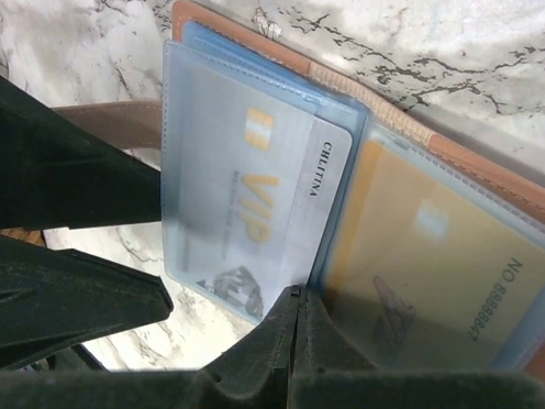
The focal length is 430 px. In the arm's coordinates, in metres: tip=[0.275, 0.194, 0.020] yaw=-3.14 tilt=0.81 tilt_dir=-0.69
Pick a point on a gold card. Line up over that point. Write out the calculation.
Gold card: at (432, 280)
Going straight down, the gripper lands at: (316, 288)
Error right in the image: about 0.048 m
Error up in the image: about 0.024 m
Image right, in the arm's axes = (cos(yaw), sin(yaw)) = (cos(-3.14), sin(-3.14)) = (-1.000, -0.002)
Image up, in the arm's axes = (-sin(yaw), cos(yaw)) = (0.002, -1.000)
Move = error right * image right + error up * image up = 0.048 * (-1.000, -0.002) + 0.024 * (0.002, -1.000) = (-0.048, -0.024) m
Target = tip + move = (0.275, 0.194) + (-0.048, -0.024) = (0.227, 0.170) m
Distance to move = sqrt((-0.048)^2 + (-0.024)^2) = 0.054 m
Already lined up (within 0.02 m)? 0.054 >= 0.02, so no
